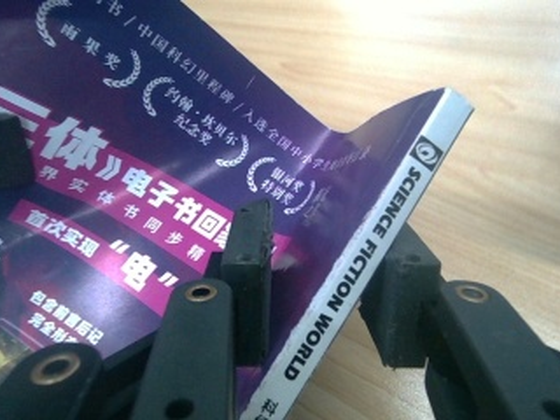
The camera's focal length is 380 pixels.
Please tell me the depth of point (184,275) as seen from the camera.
Close to 135 millimetres.

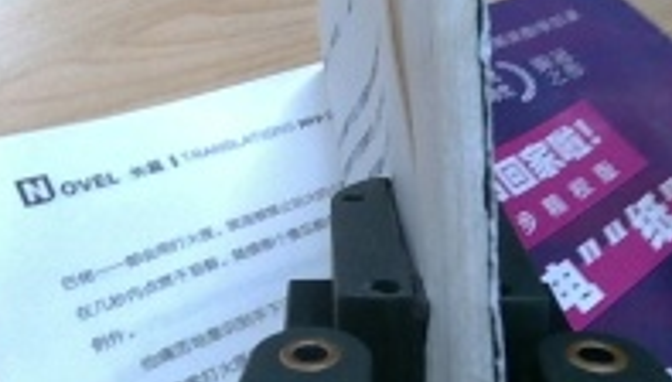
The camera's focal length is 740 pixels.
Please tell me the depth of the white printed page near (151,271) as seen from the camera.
Close to 146 millimetres.

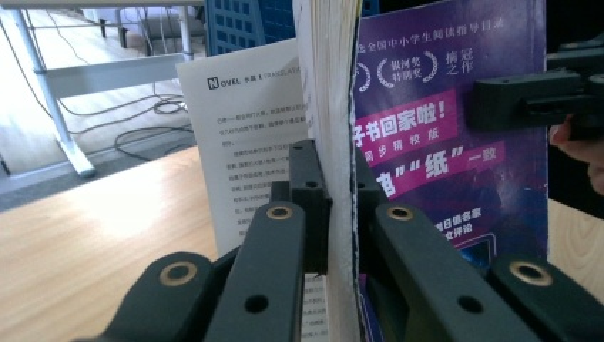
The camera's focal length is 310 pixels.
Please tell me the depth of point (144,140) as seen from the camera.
Close to 1674 millimetres.

